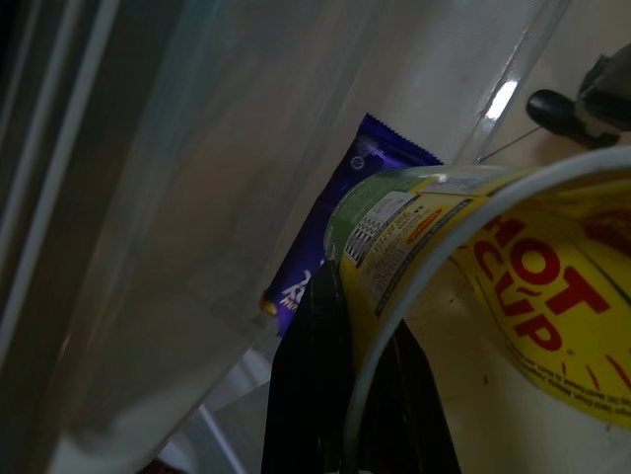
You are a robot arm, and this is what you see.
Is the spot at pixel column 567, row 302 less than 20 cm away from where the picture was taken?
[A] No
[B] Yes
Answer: B
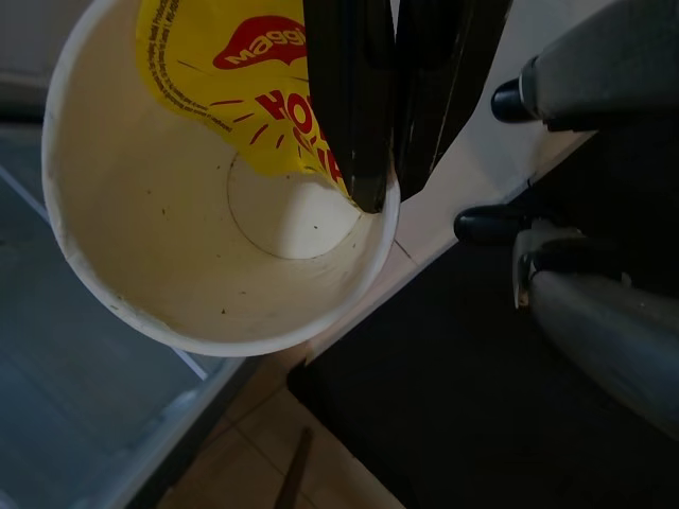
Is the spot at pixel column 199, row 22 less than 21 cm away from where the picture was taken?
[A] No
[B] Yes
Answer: B
